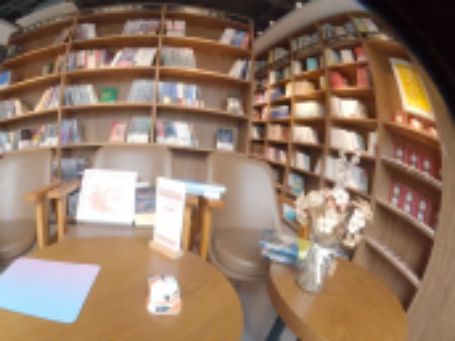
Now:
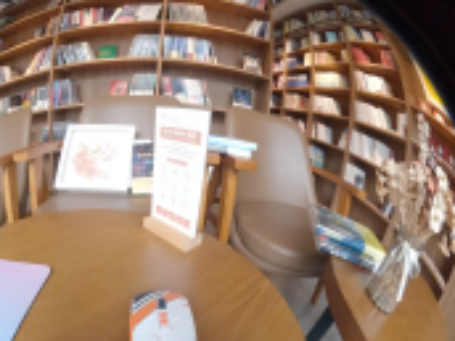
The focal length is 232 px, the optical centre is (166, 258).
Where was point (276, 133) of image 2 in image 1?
[248, 172]
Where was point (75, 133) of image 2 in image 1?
[90, 176]
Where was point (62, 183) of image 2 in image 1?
[81, 216]
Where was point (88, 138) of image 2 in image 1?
[100, 181]
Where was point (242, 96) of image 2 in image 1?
[225, 135]
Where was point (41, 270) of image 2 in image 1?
[92, 269]
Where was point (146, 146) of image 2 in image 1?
[145, 189]
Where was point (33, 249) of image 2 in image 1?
[83, 257]
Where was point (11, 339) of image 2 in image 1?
[85, 297]
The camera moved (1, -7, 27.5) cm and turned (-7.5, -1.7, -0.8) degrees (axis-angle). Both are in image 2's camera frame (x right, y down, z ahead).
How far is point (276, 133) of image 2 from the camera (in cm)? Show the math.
Match in image 1: (248, 172)
Lens distortion: too large to triangulate
Estimated depth ≈ 85.0 cm
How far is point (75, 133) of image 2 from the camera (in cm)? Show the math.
Match in image 1: (90, 176)
Lens distortion: too large to triangulate
Estimated depth ≈ 78.0 cm
